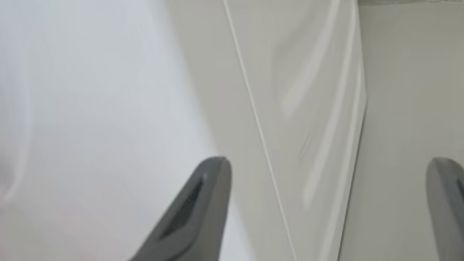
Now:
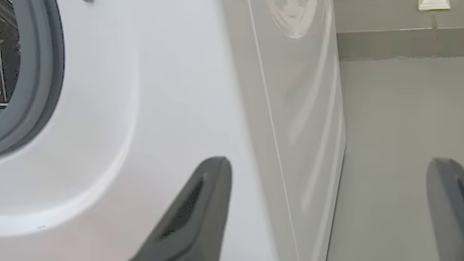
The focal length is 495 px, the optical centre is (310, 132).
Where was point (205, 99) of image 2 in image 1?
[126, 63]
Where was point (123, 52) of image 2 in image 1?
out of view
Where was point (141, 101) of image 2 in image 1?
[29, 66]
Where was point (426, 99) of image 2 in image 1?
[461, 50]
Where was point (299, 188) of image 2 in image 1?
[299, 178]
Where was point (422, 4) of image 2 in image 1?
out of view
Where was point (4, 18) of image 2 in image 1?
out of view
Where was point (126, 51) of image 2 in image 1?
out of view
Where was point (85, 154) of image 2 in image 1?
out of view
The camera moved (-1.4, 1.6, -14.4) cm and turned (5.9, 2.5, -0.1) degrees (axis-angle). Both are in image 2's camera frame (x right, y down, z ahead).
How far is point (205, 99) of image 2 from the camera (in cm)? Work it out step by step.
Match in image 1: (126, 63)
Lens distortion: small
With the camera's turn undone = (126, 63) rotated by (-5.9, -2.5, 0.1) degrees = (103, 113)
Disparity in x = 103 - 205 = -102 px
Pixels from centre = 103 - 310 = -207 px
Depth = (focal length * move right - pixels from centre * move ahead) / disparity = (495 * (-1.4) - (-207) * (-14.4)) / (-102) = (-693 - 2980.8) / (-102) = -3673.8 / (-102) = 36.0 cm
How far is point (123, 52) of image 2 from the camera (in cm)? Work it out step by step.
Match in image 1: out of view, so can't triangulate
Estimated depth: about 36.4 cm
